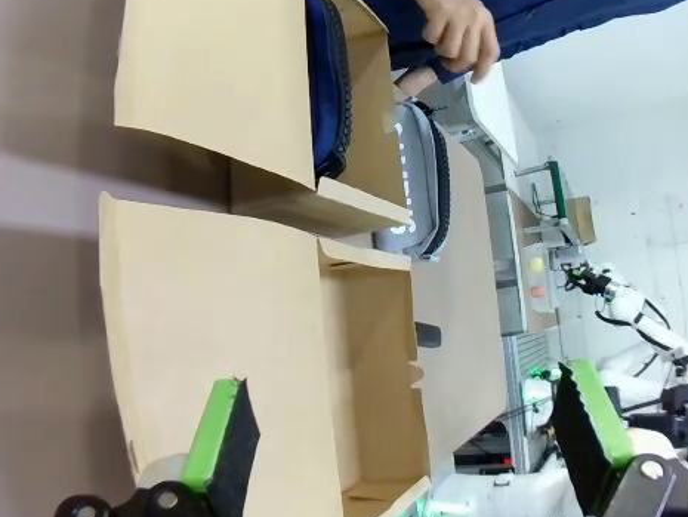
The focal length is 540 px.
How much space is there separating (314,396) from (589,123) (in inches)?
142.22

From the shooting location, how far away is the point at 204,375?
25.2 centimetres

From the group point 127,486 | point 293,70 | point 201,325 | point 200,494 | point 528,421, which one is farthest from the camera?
point 528,421

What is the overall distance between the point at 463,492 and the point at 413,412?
59.0 cm

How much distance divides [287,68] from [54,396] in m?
0.275

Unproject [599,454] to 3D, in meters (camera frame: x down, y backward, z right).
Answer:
(0.042, -0.101, 0.054)

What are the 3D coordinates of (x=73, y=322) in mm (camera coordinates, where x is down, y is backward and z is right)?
(38, -292, -162)

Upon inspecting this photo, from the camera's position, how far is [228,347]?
27.5cm

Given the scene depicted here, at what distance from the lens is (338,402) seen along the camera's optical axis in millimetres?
538

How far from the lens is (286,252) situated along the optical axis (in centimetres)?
34.6

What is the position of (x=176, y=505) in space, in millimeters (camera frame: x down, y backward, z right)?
(47, -91, -32)

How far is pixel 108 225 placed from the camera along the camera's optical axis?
0.219 metres

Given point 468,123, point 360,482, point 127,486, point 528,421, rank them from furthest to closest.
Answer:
point 528,421 > point 468,123 > point 360,482 > point 127,486

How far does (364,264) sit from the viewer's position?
1.502 feet

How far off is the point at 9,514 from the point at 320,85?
0.422 metres

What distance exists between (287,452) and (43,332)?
0.521 ft

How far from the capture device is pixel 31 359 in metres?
0.263

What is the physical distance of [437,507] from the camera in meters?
0.999

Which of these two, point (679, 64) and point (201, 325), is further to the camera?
point (679, 64)

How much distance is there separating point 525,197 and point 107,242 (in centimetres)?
236.8

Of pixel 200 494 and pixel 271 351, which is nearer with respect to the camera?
pixel 200 494

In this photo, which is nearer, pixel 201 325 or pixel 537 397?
pixel 201 325

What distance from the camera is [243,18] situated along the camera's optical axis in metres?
0.335
